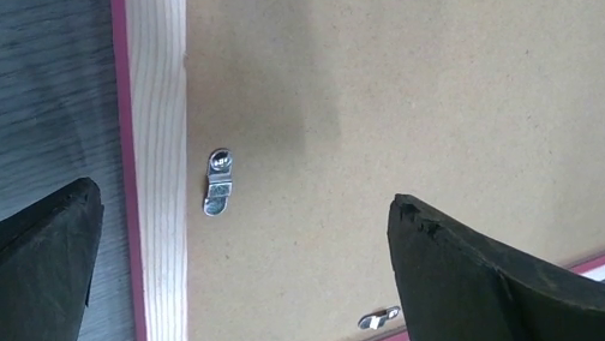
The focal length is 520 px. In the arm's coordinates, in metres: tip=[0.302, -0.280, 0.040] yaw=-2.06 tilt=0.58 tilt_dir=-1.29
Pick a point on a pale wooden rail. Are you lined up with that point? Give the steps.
Pale wooden rail: at (156, 88)
Spot straight below the gripper: (216, 163)
Gap right in the image ≈ -0.019 m
Gap up in the image ≈ 0.031 m
Image right, in the arm's axes = (cos(yaw), sin(yaw)) = (cos(-2.06), sin(-2.06)) = (-0.470, -0.883)
Image up, in the arm's axes = (-sin(yaw), cos(yaw)) = (0.883, -0.470)
Move = gap right · image right + gap up · image up = -0.019 · (-0.470, -0.883) + 0.031 · (0.883, -0.470) = (0.036, 0.002) m
Goal = tip + move = (0.302, -0.280) + (0.036, 0.002) = (0.338, -0.278) m
Distance to move = √(0.036² + 0.002²) = 0.036 m
Lined up (within 0.02 m)? 0.036 ≥ 0.02, so no
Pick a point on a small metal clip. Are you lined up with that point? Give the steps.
Small metal clip: at (221, 181)
Spot straight below the gripper: (216, 163)
Gap right in the image ≈ 0.002 m
Gap up in the image ≈ -0.008 m
Image right, in the arm's axes = (cos(yaw), sin(yaw)) = (cos(-2.06), sin(-2.06)) = (-0.470, -0.883)
Image up, in the arm's axes = (-sin(yaw), cos(yaw)) = (0.883, -0.470)
Move = gap right · image right + gap up · image up = 0.002 · (-0.470, -0.883) + (-0.008) · (0.883, -0.470) = (-0.008, 0.002) m
Goal = tip + move = (0.302, -0.280) + (-0.008, 0.002) = (0.294, -0.278) m
Distance to move = √((-0.008)² + 0.002²) = 0.008 m
Lined up (within 0.02 m)? 0.008 < 0.02, so yes
